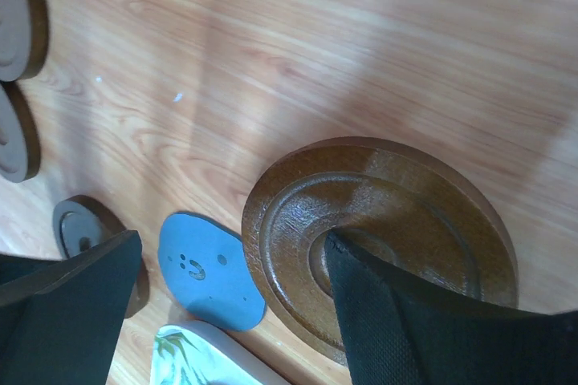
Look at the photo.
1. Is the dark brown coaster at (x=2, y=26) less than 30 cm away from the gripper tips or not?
Yes.
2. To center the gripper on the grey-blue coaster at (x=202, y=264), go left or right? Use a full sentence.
From the hand's current position, the grey-blue coaster at (x=202, y=264) is to the left.
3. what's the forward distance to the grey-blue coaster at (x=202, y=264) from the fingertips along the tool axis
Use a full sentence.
For the fingertips to be even with the grey-blue coaster at (x=202, y=264), the arm must advance 0.022 m.
